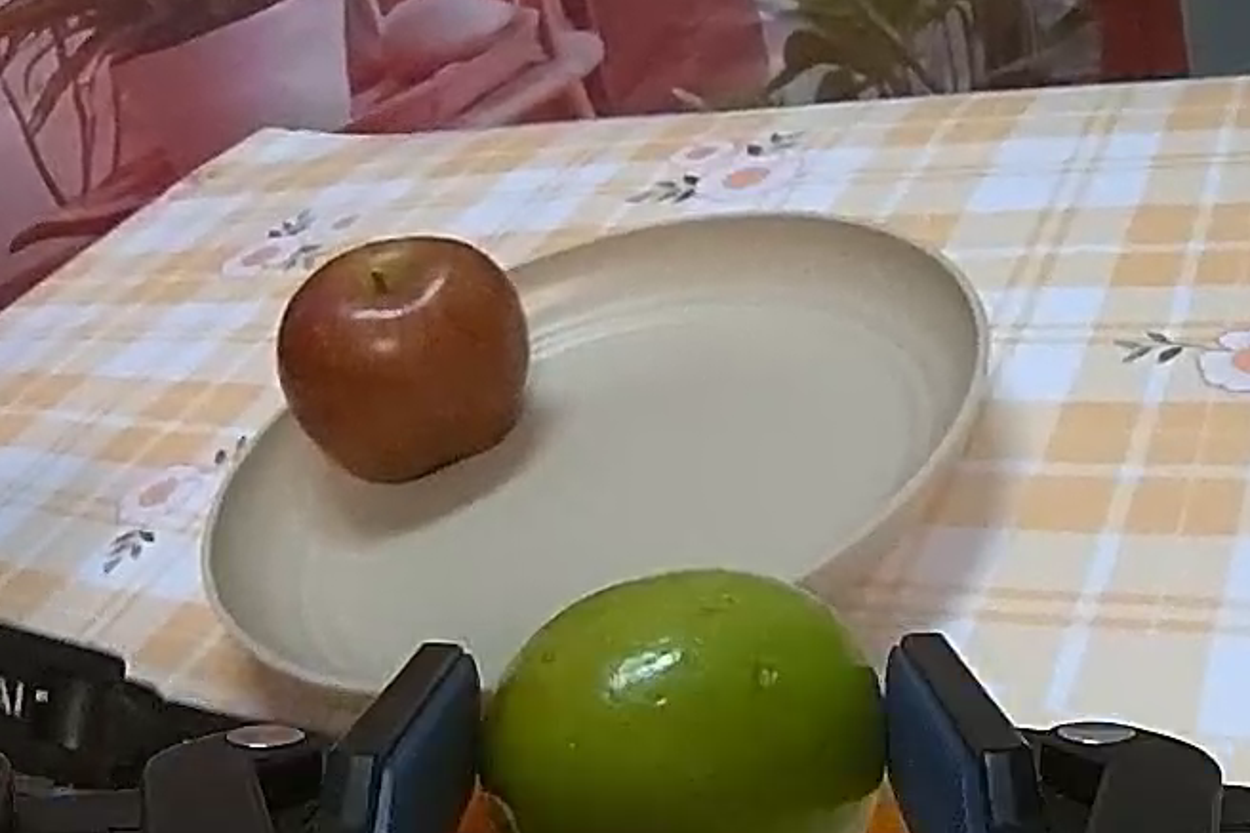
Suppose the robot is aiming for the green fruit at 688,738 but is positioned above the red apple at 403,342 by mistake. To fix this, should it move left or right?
Right

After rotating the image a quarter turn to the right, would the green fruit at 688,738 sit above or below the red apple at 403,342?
Below

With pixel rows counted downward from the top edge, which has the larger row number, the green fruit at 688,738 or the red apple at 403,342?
The green fruit

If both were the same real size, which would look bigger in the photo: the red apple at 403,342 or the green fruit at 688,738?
The green fruit

